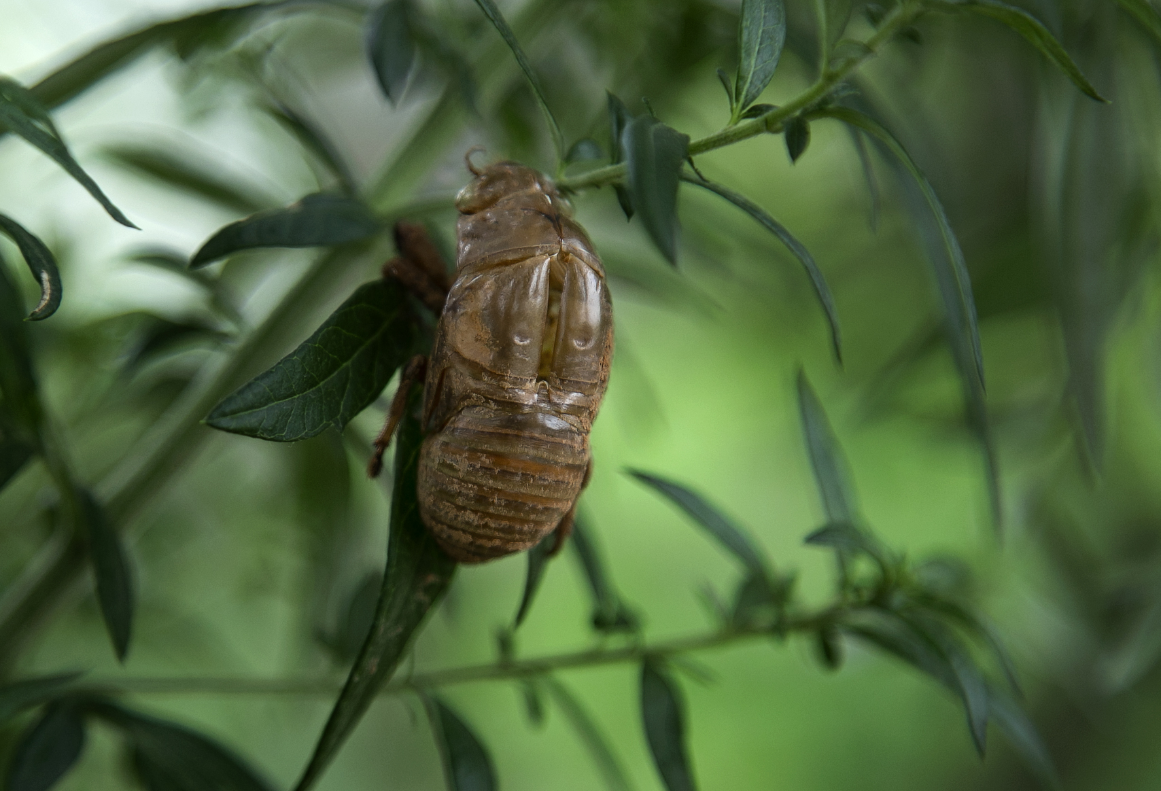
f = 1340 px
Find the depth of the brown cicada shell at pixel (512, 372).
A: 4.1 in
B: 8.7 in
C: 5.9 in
A
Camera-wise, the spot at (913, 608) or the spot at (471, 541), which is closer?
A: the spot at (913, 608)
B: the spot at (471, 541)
B
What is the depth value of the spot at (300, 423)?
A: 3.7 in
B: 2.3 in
A
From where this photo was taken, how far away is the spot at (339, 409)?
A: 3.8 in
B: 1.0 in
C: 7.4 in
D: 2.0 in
A
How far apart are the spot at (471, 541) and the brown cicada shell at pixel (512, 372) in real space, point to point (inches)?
0.5 in
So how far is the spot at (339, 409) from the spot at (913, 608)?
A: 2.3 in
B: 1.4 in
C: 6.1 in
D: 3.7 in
A
